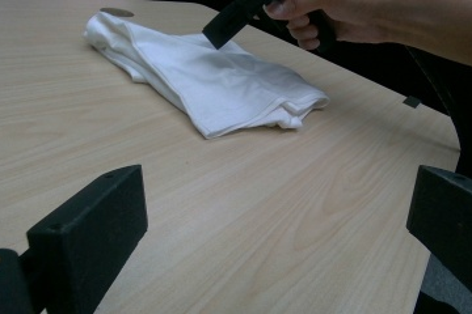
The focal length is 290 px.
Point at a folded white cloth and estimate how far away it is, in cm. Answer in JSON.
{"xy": [224, 85], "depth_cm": 29.1}
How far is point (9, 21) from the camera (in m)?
0.331
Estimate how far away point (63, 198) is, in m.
0.158
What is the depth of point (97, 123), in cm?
21.8
